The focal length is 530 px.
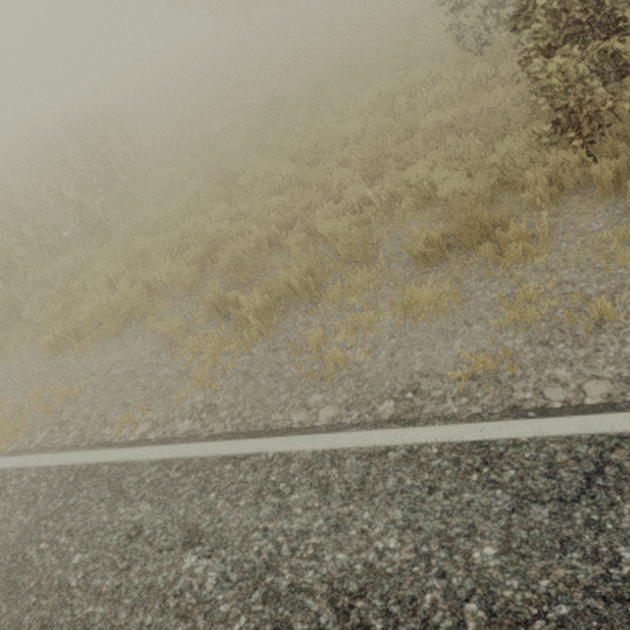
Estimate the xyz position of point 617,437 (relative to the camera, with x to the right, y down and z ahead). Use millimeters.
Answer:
(2034, 804, 3582)

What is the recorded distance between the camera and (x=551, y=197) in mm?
6061

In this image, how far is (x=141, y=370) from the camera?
7293mm

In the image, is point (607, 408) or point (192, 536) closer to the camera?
point (607, 408)

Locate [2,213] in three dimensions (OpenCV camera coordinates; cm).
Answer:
(-767, -257, 1317)

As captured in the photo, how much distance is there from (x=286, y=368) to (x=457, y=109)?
5.78m

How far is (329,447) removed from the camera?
466cm

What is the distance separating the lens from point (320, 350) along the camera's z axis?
593cm

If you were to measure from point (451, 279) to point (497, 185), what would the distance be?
2.14m

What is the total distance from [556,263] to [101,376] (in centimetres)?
605

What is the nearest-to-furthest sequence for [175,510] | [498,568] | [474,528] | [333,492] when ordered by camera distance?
[498,568], [474,528], [333,492], [175,510]

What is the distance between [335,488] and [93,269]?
26.0 feet

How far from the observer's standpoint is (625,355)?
164 inches

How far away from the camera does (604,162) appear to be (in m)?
5.65

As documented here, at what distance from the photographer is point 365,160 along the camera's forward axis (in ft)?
28.6

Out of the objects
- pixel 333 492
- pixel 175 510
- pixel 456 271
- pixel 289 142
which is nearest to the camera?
pixel 333 492

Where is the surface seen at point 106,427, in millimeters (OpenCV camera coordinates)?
(-2425, 1271, 6566)

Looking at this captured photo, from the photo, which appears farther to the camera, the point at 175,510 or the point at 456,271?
the point at 456,271

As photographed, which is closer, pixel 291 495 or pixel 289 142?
pixel 291 495

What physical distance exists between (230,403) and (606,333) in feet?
12.4

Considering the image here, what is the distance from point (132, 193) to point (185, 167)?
155 cm

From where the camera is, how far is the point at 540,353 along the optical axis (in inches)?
180

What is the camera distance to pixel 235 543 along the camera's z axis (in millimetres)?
4326
